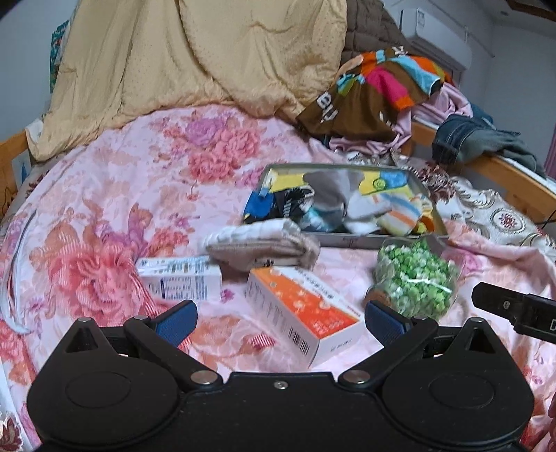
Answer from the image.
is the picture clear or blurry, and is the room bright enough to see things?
the picture is fairly sharp and the room is brightly lit.
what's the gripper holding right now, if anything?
nothing
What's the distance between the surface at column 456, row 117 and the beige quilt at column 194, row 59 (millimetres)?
914 mm
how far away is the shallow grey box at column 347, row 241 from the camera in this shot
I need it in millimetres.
413 mm
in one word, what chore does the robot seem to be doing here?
tidying
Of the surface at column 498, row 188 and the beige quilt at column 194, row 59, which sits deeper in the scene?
the beige quilt at column 194, row 59
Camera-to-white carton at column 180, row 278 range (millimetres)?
289 mm
